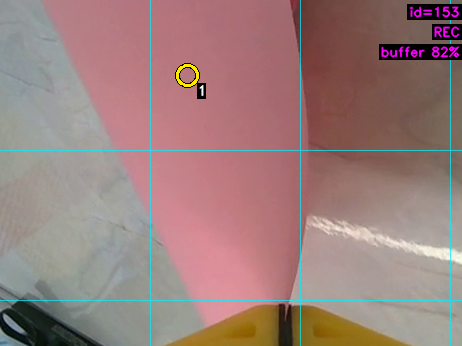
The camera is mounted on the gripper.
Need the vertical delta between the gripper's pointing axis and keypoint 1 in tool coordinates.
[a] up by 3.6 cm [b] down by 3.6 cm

a

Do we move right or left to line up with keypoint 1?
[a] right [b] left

b

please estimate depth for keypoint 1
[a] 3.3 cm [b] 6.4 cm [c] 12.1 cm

c

